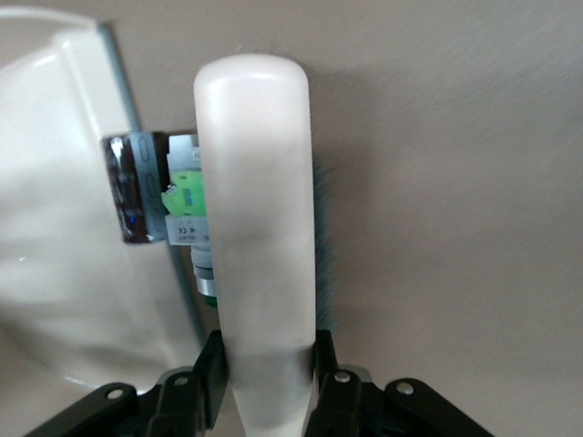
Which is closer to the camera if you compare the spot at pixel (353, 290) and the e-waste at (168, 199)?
the e-waste at (168, 199)

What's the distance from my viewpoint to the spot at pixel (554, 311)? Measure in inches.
6.5in

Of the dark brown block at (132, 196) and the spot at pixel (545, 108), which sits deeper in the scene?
the dark brown block at (132, 196)

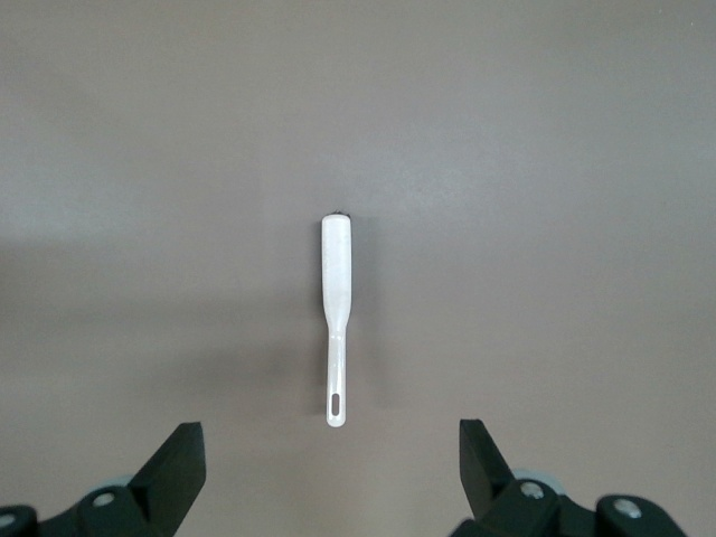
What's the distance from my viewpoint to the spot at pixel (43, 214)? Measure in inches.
24.1in

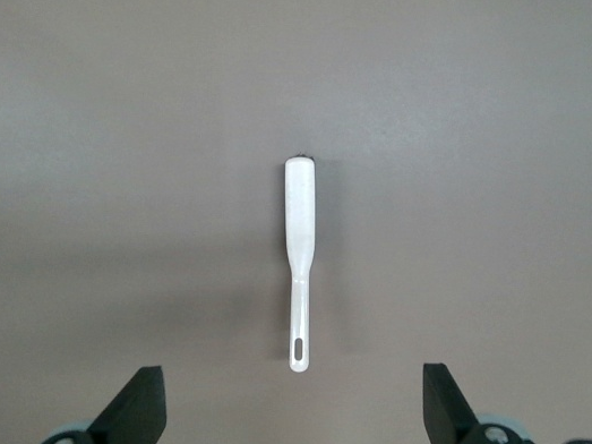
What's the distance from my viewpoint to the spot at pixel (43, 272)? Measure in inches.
25.9in

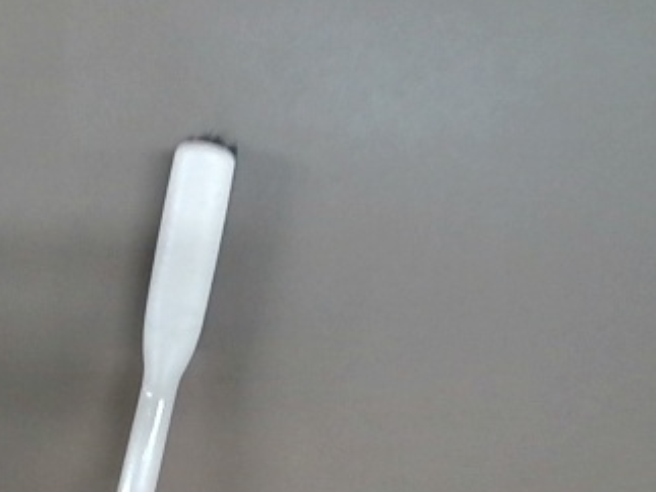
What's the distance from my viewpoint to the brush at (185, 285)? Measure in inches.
19.6in

